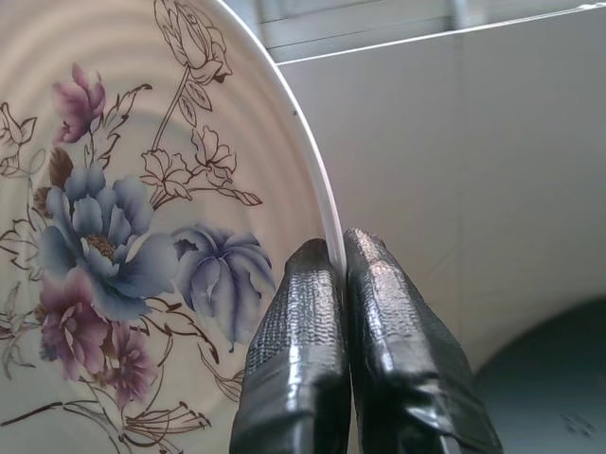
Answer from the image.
Point (x=220, y=295) to point (x=269, y=286), how far (cm)? Reply in plain English. -> It's about 2.1 centimetres.
Nearer to camera: point (x=478, y=249), or point (x=220, y=295)? Reply in plain English. -> Point (x=220, y=295) is the nearer one.
distance camera point (x=151, y=263)
Give it in cm. Reply in plain English. -> Around 14.5 centimetres.
From this vantage point, how far off is point (x=185, y=139) (cm)? Reply in plain English. -> It's 13.4 centimetres away.
How far away from the viewer does point (x=269, y=286) sit (cm)? Reply in plain English. -> Maybe 12.4 centimetres.
Can you tell me which is farther away, point (x=321, y=338) or point (x=343, y=262)? Reply in plain English. -> Point (x=343, y=262) is more distant.
